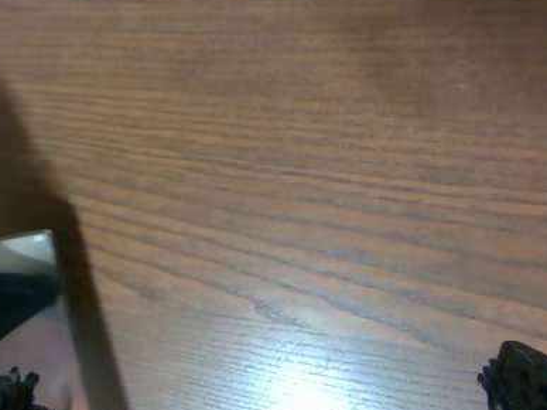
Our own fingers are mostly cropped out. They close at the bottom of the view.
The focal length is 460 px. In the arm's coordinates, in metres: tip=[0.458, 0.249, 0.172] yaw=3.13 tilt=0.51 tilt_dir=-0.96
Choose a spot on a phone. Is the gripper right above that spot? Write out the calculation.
Phone: pixel (37, 348)
Going straight down, the gripper lands at: (342, 287)
Offset right in the image ≈ -0.206 m
Offset up in the image ≈ -0.051 m
Image right, in the arm's axes = (cos(yaw), sin(yaw)) = (cos(3.13), sin(3.13)) = (-1.000, 0.012)
Image up, in the arm's axes = (-sin(yaw), cos(yaw)) = (-0.012, -1.000)
Move = offset right × image right + offset up × image up = -0.206 × (-1.000, 0.012) + (-0.051) × (-0.012, -1.000) = (0.207, 0.049) m
Target = tip + move = (0.458, 0.249) + (0.207, 0.049) = (0.665, 0.298) m
Distance to move = √(0.207² + 0.049²) = 0.213 m
Lined up (within 0.02 m)? 0.213 ≥ 0.02, so no
